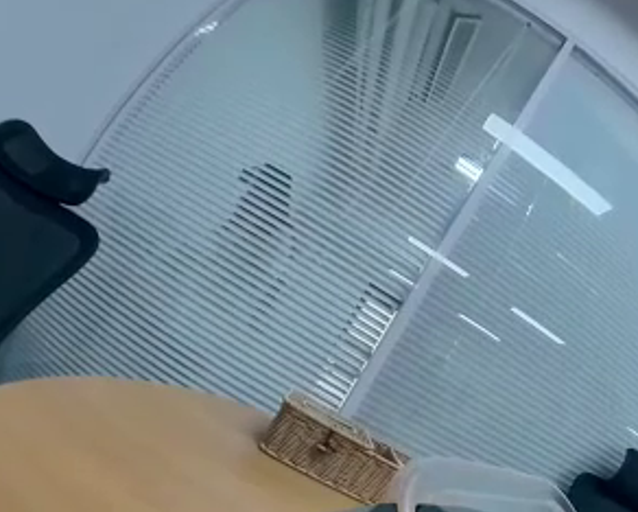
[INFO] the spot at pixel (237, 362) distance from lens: 0.857 m.
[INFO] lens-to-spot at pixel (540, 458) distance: 0.704 m.
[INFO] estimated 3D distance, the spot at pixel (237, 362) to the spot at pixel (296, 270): 0.288 m.
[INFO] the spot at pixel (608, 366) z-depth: 0.751 m.
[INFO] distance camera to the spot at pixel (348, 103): 1.025 m.
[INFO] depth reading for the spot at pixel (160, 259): 0.952 m.
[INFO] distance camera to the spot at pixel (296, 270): 0.905 m.
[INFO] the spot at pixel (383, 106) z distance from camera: 1.015 m.
